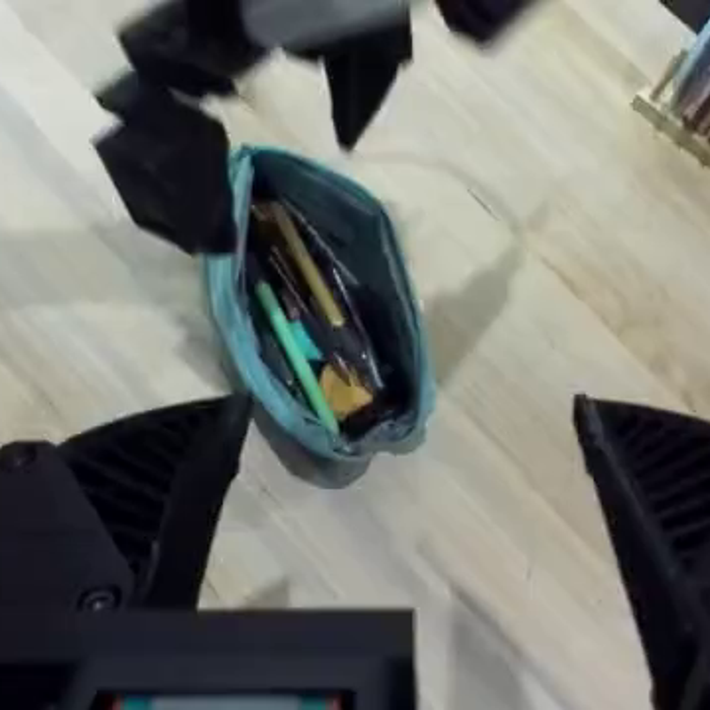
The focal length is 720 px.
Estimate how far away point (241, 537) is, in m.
0.454
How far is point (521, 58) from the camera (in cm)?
64.6
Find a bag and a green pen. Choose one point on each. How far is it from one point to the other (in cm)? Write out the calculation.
Bag: at (328, 198), depth: about 46.0 cm
Green pen: at (267, 296), depth: about 47.5 cm
Gap across the image: about 7.5 cm
Depth gap = 47.5 - 46.0 = 1.5 cm
Total distance = sqrt(gap across the image^2 + depth gap^2) = sqrt(7.5^2 + 1.5^2) = 7.6 cm
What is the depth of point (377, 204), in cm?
43.9
